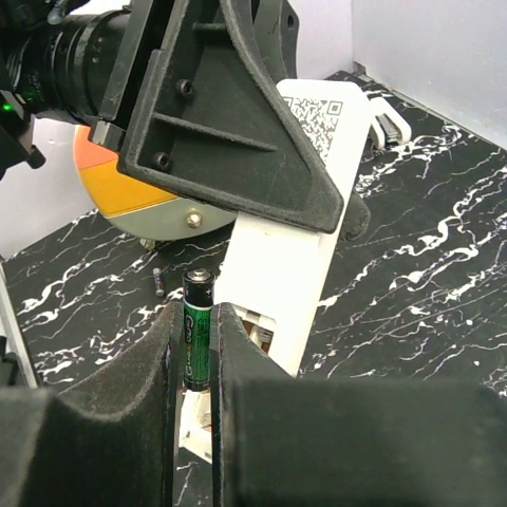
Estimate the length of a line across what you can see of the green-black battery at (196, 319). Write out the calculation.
Actual size ~ 3.9 cm
Edges: (193, 390), (199, 269)
Size in the image = sqrt((199 - 193)**2 + (390 - 269)**2) = 121 px
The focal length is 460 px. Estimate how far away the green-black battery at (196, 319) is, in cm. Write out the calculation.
Distance = focal length * actual size / size in the image = 460 * 3.9 / 121 = 14.8 cm
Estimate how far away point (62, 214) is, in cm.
74.9
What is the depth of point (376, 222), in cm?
61.6
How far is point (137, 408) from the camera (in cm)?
6.3
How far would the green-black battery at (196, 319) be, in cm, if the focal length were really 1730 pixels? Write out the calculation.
Distance = focal length * actual size / size in the image = 1730 * 3.9 / 121 = 55.8 cm
